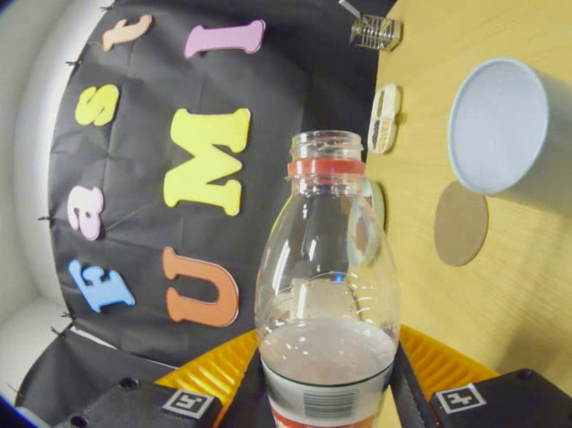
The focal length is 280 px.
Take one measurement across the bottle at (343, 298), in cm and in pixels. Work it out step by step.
True size: about 5.5 cm
Opposite edges: (255, 301), (397, 297)
Size in the image = sqrt((397 - 255)^2 + (301 - 297)^2) = 142 px
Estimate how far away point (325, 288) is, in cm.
9.4
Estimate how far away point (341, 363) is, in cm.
9.0
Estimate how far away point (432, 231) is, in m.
0.36
